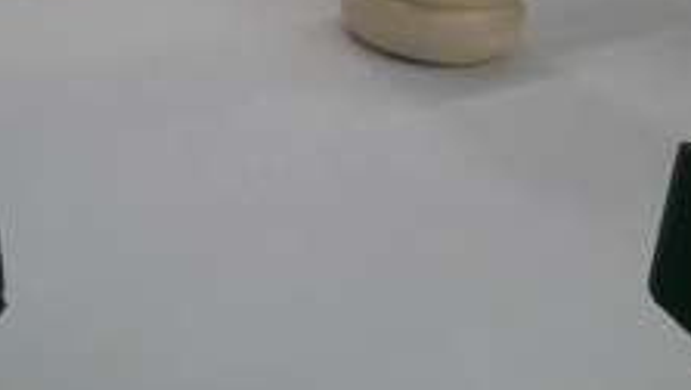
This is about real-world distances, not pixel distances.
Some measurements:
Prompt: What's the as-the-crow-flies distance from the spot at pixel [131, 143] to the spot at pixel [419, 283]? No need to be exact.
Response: 5 inches

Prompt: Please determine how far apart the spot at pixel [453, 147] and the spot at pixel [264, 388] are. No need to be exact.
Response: 6 inches

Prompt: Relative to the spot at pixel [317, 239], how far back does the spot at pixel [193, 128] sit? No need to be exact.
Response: 2 inches

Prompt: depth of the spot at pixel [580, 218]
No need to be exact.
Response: 10 inches

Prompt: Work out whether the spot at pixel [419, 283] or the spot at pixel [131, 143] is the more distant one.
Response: the spot at pixel [131, 143]

